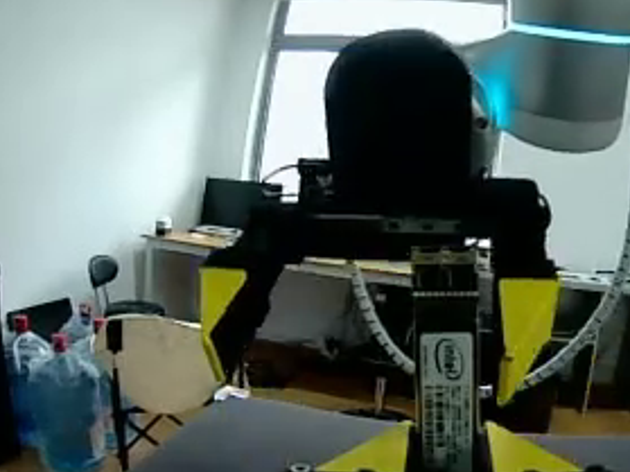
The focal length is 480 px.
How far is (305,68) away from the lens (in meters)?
3.29

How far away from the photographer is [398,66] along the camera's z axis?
19.4 centimetres

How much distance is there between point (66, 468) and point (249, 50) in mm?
2905

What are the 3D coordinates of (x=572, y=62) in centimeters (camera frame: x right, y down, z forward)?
(16.8, -12.2, 27.2)

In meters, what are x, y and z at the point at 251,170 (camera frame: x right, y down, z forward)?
(-0.465, -0.463, 3.388)

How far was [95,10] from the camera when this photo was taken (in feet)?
6.90

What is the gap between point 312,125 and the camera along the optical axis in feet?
10.75

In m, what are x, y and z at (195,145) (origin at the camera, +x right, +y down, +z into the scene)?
(-0.853, -0.613, 3.205)

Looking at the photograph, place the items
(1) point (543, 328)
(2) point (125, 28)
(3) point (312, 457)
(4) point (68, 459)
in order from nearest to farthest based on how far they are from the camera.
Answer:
1. (1) point (543, 328)
2. (3) point (312, 457)
3. (4) point (68, 459)
4. (2) point (125, 28)

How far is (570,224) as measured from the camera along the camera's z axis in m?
2.57

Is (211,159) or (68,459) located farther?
(211,159)

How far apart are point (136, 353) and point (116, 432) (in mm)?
288

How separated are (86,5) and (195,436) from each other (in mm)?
2331

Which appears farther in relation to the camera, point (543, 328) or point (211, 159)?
point (211, 159)

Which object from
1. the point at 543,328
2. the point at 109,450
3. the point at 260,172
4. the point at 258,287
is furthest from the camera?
the point at 260,172

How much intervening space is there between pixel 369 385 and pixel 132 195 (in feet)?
5.87

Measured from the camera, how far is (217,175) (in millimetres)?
3418

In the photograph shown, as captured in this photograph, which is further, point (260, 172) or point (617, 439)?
point (260, 172)

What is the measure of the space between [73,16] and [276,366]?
2.31 meters

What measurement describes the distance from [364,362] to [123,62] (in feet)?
7.26

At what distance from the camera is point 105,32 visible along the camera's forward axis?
221.3 cm

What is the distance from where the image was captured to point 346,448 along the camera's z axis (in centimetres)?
49.1

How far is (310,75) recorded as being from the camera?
3.28m
